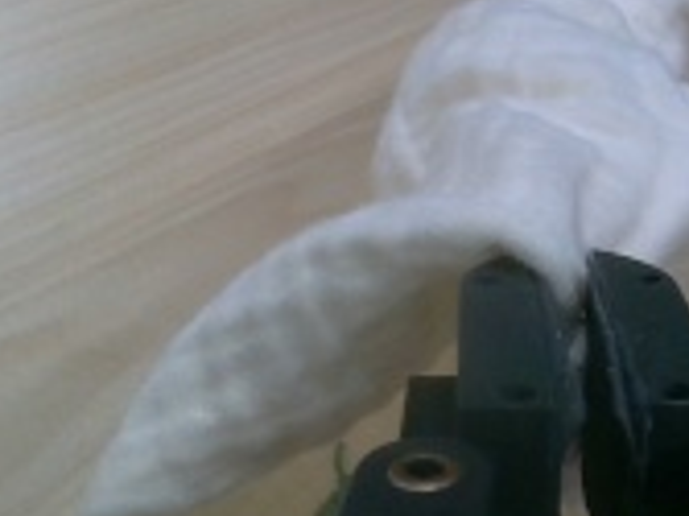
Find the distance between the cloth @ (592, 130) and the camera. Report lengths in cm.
14.4 centimeters.
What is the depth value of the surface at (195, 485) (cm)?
13.0 centimeters.
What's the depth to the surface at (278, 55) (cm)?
30.6 centimeters.
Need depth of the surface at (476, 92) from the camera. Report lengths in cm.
15.7 centimeters.
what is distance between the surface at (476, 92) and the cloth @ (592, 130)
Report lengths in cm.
2.3 centimeters.
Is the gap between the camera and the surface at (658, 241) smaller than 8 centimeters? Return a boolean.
False
